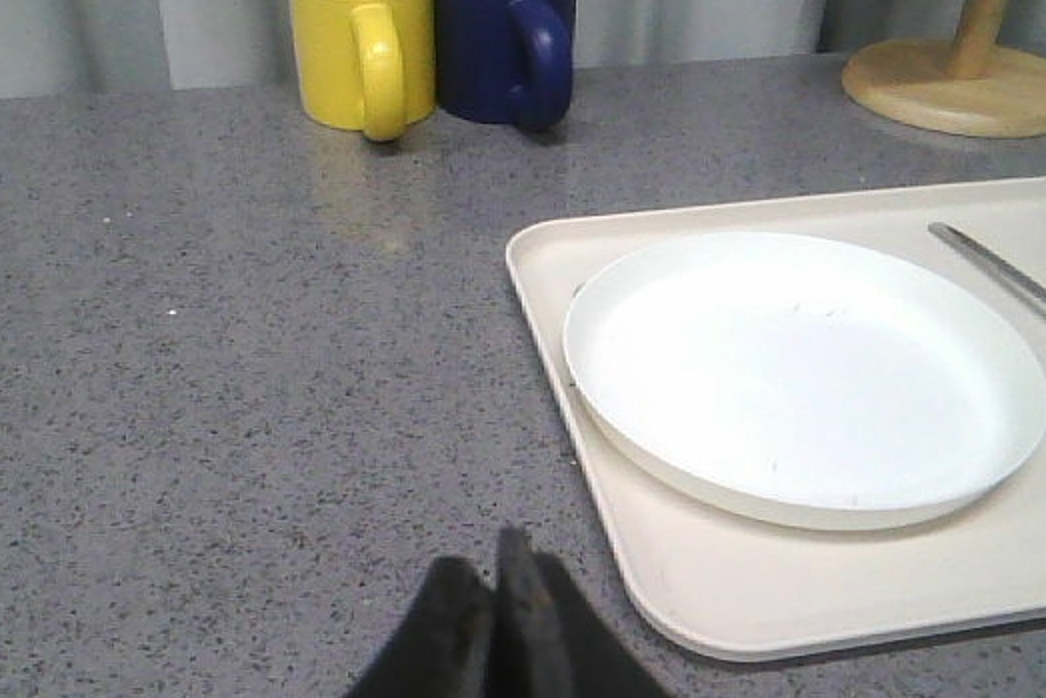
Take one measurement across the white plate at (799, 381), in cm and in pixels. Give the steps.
True span ≈ 18.1 cm
Edges: (565, 330), (1042, 433)
Span in pixels = √((1042 − 565)² + (433 − 330)²) = 488 px
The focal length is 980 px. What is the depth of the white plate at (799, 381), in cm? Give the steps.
Depth = focal length × true span ÷ span in pixels = 980 × 18.1 ÷ 488 = 36.3 cm
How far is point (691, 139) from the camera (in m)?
0.600
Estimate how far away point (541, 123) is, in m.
0.592
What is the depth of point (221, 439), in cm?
37.8
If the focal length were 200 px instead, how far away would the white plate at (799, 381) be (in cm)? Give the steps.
Depth = focal length × true span ÷ span in pixels = 200 × 18.1 ÷ 488 = 7.4 cm
